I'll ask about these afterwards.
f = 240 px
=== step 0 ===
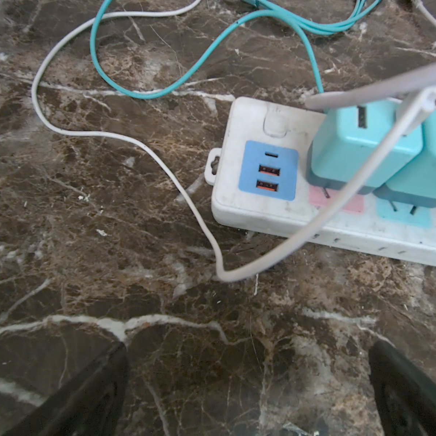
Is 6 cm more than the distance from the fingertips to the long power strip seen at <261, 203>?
No.

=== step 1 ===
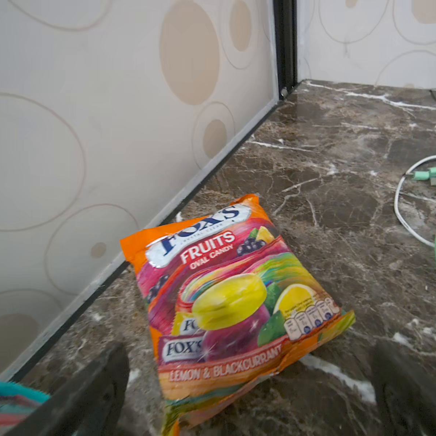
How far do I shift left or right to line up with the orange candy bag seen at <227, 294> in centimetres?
Left 1.3 cm.

